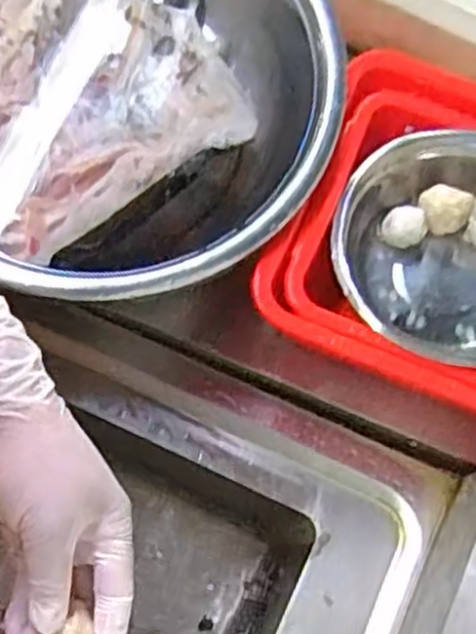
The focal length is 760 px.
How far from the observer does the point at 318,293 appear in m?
0.55

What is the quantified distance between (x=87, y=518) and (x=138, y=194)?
249 mm

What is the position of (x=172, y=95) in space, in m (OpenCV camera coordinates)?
(-0.054, -0.166, 0.618)

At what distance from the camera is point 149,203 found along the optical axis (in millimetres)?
545

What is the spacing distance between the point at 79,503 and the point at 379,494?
11.63 inches

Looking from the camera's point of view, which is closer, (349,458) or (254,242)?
(254,242)

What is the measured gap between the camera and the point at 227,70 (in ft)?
2.04

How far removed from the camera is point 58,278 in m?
0.49

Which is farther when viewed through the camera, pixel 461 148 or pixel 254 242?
pixel 461 148

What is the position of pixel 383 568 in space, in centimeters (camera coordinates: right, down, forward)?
(11.2, 19.7, 59.3)

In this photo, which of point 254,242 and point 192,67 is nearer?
point 254,242

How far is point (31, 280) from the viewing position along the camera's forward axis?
49.5 cm

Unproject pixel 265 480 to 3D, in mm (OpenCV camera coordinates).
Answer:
(21, 131, 602)

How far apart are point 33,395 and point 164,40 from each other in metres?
0.37

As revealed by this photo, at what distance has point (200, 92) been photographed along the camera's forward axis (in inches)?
23.84

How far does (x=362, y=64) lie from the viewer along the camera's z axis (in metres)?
0.60

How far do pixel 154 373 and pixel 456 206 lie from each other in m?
0.26

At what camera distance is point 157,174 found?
55.4cm

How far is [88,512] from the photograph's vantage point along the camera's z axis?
1.273 feet

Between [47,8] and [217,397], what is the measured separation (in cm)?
32.0

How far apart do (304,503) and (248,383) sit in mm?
105
